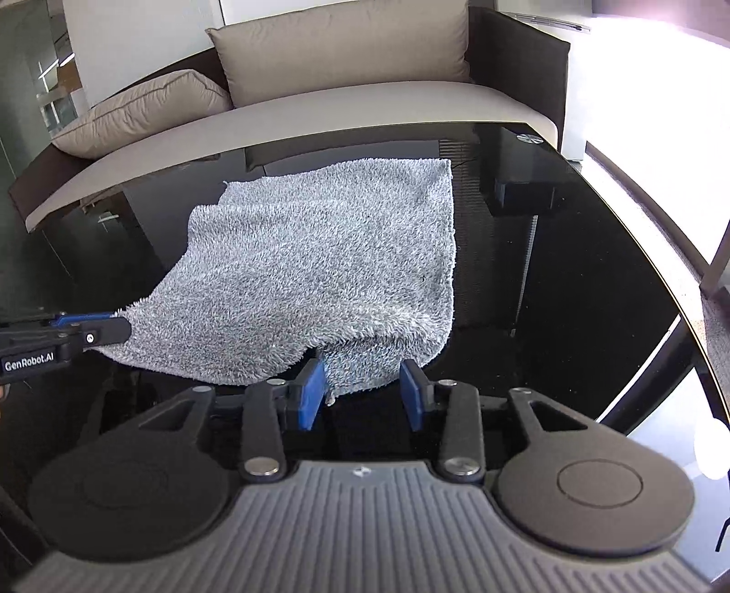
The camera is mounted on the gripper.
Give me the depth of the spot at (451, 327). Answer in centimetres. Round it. It's 19 centimetres away.
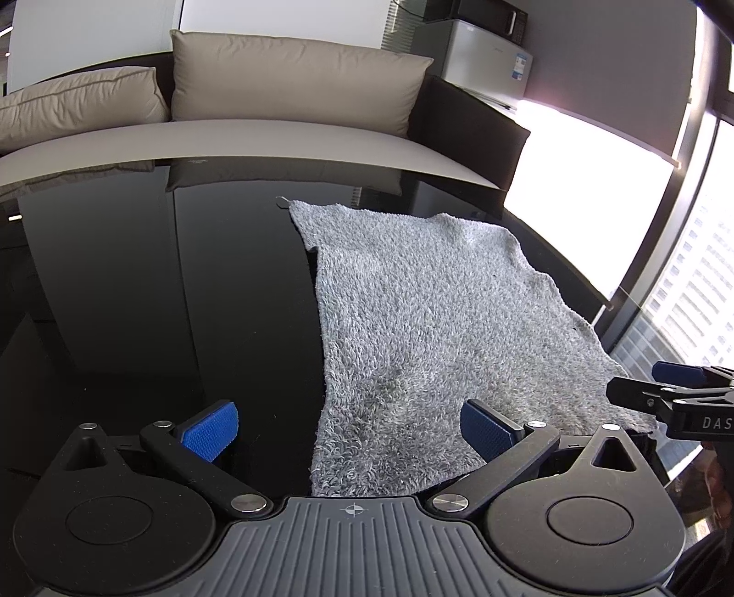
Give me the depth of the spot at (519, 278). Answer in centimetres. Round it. It's 32 centimetres away.
